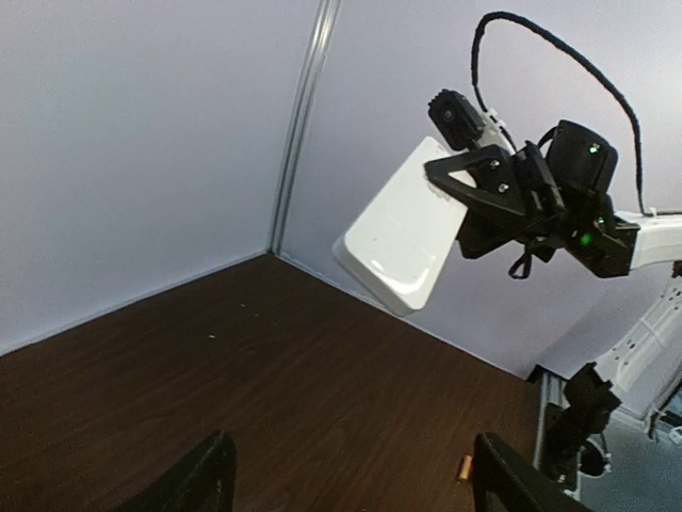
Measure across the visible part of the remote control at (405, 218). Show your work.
Actual size ≈ 5.4 cm
Opposite edges: (377, 194), (448, 255)
Size in pixels = √((448 - 377)² + (255 - 194)²) = 94 px
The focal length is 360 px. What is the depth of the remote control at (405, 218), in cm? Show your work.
Distance = focal length × actual size / size in pixels = 360 × 5.4 / 94 = 20.7 cm
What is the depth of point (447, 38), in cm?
61.2
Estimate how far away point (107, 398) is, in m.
0.374
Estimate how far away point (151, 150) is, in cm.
52.1
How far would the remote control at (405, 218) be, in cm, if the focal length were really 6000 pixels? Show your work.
Distance = focal length × actual size / size in pixels = 6000 × 5.4 / 94 = 344.7 cm
